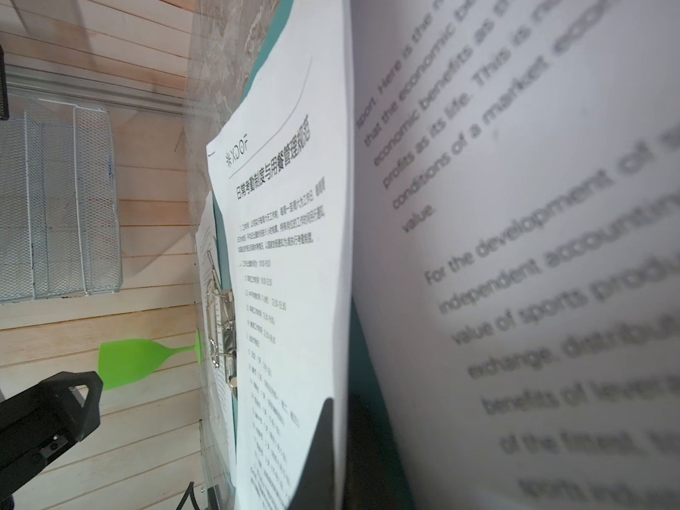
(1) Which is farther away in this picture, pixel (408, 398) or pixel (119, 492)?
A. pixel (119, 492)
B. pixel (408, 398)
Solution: A. pixel (119, 492)
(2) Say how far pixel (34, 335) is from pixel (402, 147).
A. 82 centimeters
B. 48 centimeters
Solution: A. 82 centimeters
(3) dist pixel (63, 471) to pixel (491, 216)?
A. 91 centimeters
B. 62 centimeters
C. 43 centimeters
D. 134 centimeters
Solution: A. 91 centimeters
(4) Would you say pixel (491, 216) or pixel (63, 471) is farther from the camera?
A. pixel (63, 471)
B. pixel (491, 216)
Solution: A. pixel (63, 471)
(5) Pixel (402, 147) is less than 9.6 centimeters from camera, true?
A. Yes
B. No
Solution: A. Yes
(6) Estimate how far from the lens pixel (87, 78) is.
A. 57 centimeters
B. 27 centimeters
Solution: A. 57 centimeters
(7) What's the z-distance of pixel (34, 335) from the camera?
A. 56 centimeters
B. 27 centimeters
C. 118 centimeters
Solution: A. 56 centimeters
